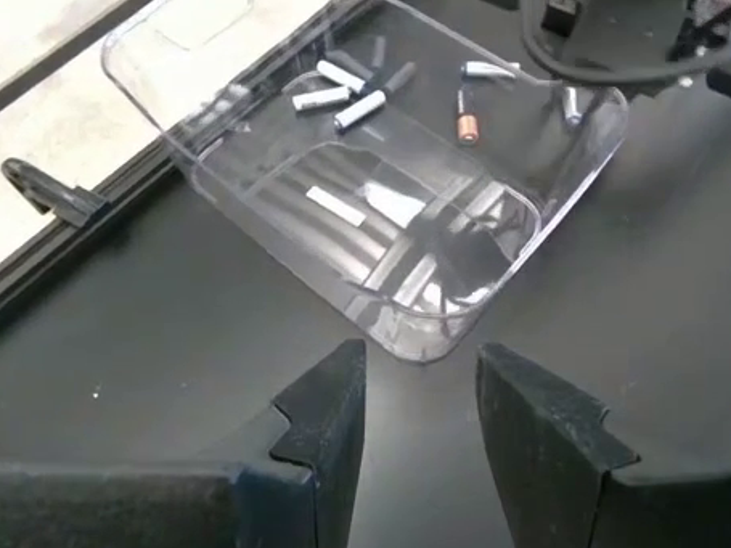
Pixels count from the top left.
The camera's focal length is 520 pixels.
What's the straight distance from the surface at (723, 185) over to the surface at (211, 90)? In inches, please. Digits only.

14.7

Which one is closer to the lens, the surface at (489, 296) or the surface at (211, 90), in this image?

surface at (489, 296)

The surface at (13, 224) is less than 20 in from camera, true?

No.

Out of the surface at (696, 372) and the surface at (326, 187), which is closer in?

surface at (696, 372)

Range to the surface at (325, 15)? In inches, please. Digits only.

16.8

